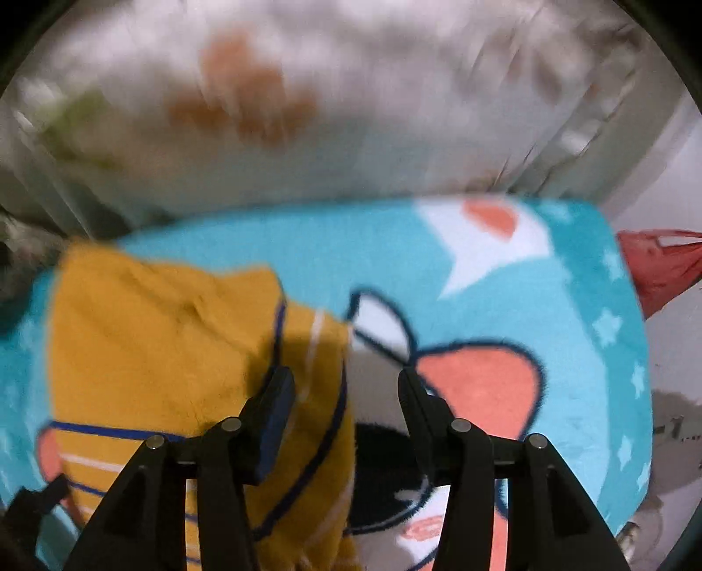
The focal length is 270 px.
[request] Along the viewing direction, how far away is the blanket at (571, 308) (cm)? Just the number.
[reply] 16.8
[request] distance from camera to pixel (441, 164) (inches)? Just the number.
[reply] 7.1
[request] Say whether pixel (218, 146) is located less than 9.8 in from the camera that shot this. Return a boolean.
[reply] True
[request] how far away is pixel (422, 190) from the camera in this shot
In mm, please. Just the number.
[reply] 206
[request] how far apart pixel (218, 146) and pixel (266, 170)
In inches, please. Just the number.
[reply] 1.6
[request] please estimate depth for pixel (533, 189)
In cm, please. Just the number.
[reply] 22.0
